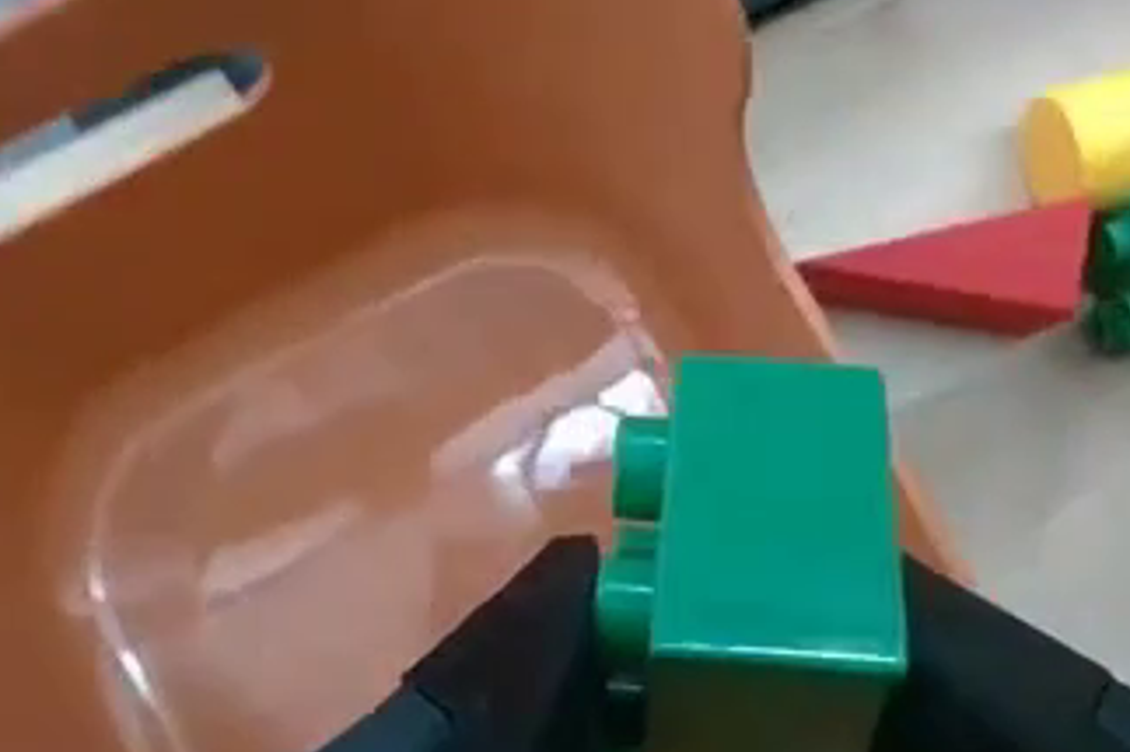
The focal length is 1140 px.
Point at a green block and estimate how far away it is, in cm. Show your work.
Location: (757, 603)
Opposite edges: (605, 656), (902, 664)
Size in pixels = √((902 − 605)² + (664 − 656)²) = 297 px
Real size ≈ 2.3 cm
Distance = focal length × real size ÷ size in pixels = 1140 × 2.3 ÷ 297 = 8.8 cm
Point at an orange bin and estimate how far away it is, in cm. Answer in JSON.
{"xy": [285, 533], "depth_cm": 25.4}
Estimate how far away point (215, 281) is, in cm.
23.1
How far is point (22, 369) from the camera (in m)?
0.22
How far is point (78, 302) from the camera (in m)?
0.21
